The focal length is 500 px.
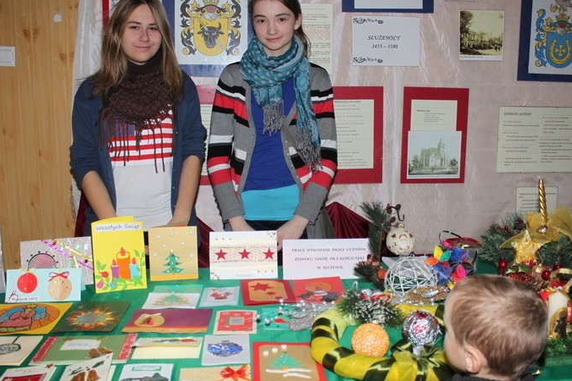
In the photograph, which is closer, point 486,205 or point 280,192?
point 280,192

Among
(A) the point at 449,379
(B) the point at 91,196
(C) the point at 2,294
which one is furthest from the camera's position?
(B) the point at 91,196

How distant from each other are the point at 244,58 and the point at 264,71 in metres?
0.13

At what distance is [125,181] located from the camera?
7.21 feet

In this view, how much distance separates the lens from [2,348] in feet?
4.44

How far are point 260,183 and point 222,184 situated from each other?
0.18 metres

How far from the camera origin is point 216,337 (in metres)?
1.41

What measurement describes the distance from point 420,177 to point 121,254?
80.3 inches

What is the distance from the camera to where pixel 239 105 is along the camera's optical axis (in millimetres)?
2259

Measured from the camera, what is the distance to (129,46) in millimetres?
2178

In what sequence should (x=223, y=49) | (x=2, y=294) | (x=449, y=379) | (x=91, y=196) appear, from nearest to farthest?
(x=449, y=379) < (x=2, y=294) < (x=91, y=196) < (x=223, y=49)

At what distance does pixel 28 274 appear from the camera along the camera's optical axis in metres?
1.65

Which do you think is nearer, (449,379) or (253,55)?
(449,379)

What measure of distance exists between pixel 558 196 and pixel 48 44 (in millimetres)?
3329

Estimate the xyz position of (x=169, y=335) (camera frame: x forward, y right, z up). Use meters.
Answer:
(1.41, -0.33, -0.41)

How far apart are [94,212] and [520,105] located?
2.60 m

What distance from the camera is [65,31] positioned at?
293 centimetres

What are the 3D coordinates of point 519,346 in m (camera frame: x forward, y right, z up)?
(1.00, 0.48, -0.32)

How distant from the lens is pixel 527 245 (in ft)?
5.23

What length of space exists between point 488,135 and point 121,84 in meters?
2.24

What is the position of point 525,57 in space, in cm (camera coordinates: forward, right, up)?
(310, 151, 84)

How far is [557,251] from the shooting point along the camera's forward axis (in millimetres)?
1740
